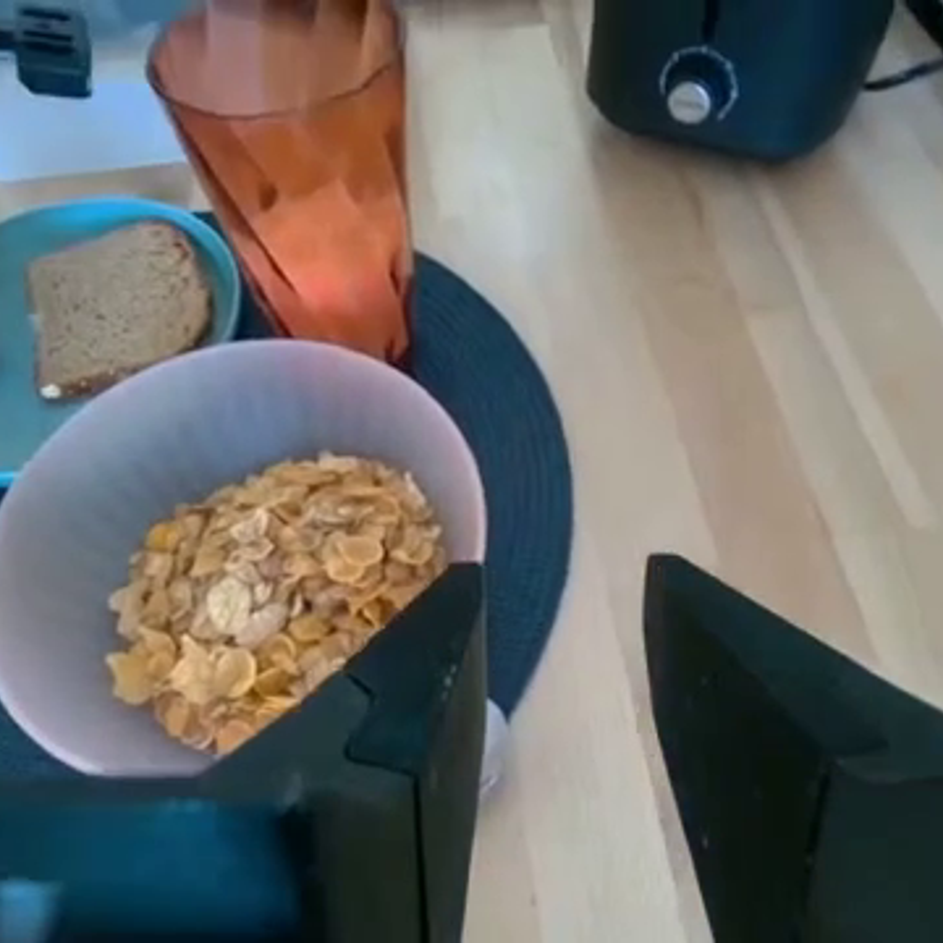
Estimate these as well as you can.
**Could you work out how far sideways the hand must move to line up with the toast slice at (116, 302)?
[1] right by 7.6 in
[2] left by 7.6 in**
[2] left by 7.6 in

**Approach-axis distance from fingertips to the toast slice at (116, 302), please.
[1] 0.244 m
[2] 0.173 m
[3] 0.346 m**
[3] 0.346 m

